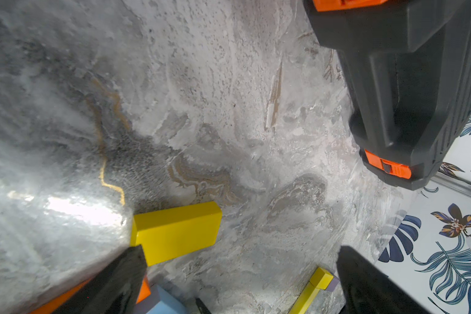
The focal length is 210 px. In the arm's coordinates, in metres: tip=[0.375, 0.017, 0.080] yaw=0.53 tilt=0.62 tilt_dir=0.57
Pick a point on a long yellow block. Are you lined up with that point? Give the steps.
Long yellow block: pixel (302, 304)
Going straight down, the gripper lands at: (184, 183)
Error right in the picture: about 0.173 m
Error up in the picture: about -0.310 m
Picture right, in the arm's axes = (cos(yaw), sin(yaw)) = (cos(0.53), sin(0.53)) = (0.863, 0.506)
Picture up, in the arm's axes = (-sin(yaw), cos(yaw)) = (-0.506, 0.863)
Move = error right * picture right + error up * picture up = 0.173 * (0.863, 0.506) + (-0.310) * (-0.506, 0.863) = (0.306, -0.180) m
Target = tip + move = (0.375, 0.017) + (0.306, -0.180) = (0.681, -0.163) m
Distance to move = sqrt(0.306^2 + (-0.180)^2) = 0.355 m
Lined up (within 0.02 m)? 0.355 >= 0.02, so no
